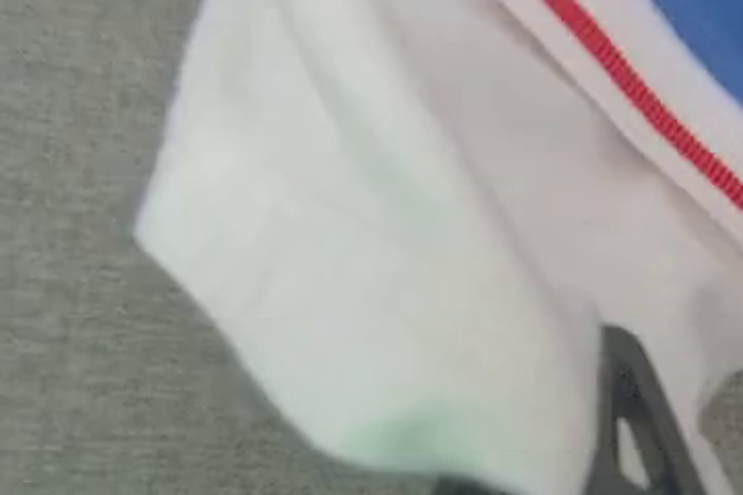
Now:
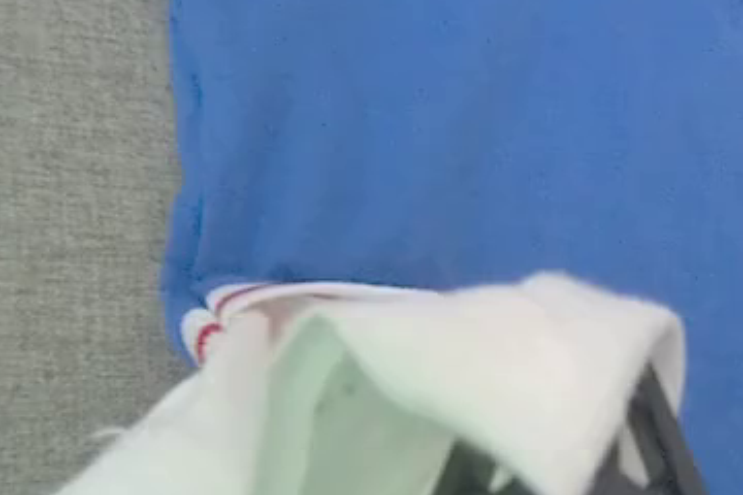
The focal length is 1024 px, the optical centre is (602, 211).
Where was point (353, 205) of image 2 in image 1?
out of view
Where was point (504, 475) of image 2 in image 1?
on the gripper
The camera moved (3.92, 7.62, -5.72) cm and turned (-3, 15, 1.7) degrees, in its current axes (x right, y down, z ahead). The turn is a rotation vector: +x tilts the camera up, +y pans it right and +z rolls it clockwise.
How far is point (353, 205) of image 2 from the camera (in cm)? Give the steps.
Same point in image 1: out of view, so can't triangulate
Estimated depth ≈ 20.5 cm
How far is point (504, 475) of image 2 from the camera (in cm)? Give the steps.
Same point in image 1: it moves with the camera, so can't triangulate
Estimated depth ≈ 8.2 cm
